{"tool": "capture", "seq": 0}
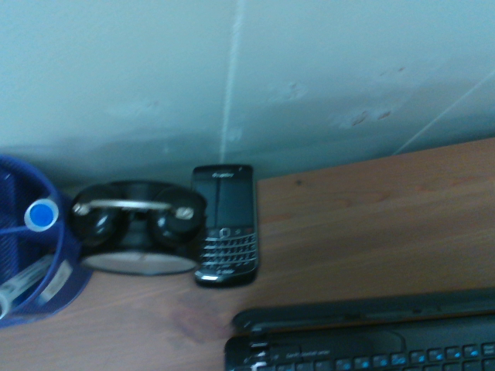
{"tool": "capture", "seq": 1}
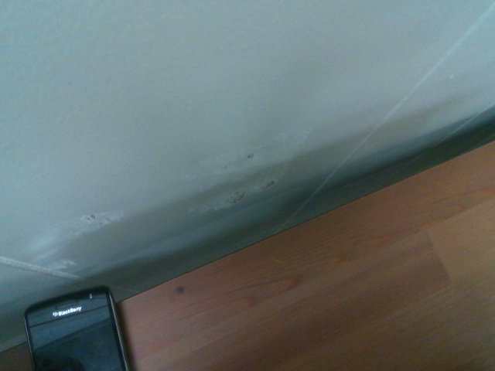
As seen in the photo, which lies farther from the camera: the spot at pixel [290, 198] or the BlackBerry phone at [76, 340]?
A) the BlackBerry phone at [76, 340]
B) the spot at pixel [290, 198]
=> B) the spot at pixel [290, 198]
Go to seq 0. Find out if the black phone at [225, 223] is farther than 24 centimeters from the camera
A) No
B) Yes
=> B) Yes
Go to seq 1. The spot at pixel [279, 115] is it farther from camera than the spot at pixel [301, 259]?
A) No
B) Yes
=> A) No
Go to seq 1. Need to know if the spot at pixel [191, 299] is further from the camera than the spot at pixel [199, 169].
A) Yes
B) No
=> A) Yes
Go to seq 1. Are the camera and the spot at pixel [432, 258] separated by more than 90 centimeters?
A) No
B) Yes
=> A) No
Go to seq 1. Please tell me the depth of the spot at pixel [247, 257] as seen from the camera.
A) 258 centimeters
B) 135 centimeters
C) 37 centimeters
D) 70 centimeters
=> C) 37 centimeters
